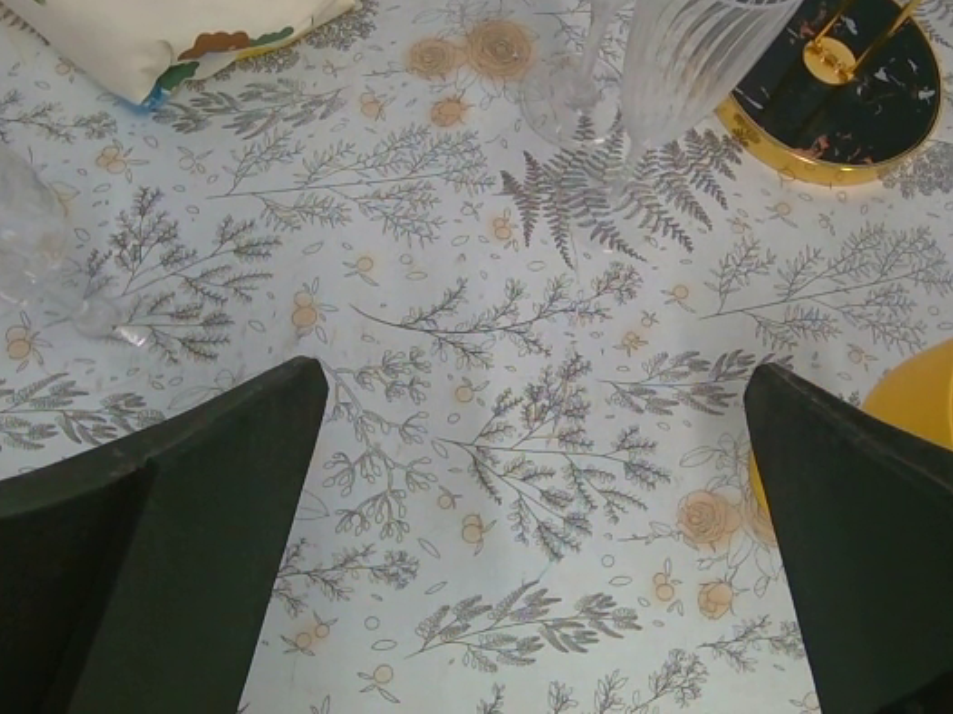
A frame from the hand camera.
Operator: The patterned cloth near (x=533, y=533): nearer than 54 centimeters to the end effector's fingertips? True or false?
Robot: true
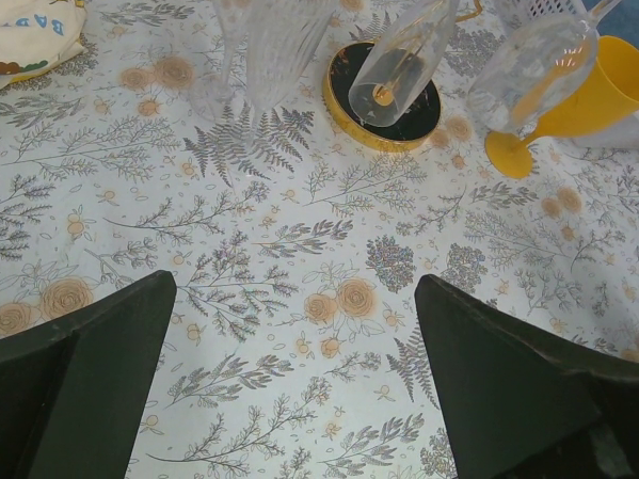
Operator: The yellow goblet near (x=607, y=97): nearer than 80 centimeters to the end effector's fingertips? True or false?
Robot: true
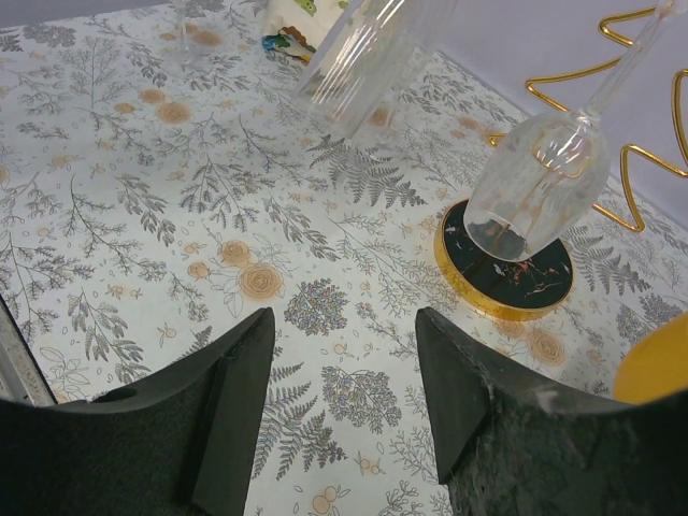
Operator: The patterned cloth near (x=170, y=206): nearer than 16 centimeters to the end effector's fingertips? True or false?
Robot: false
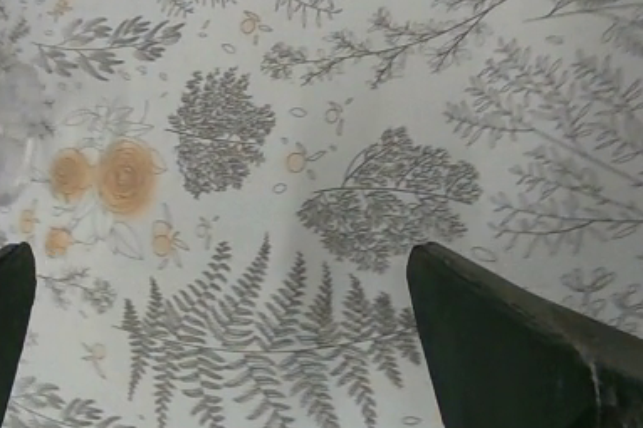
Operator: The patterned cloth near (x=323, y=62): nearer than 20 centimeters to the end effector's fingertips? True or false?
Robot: true
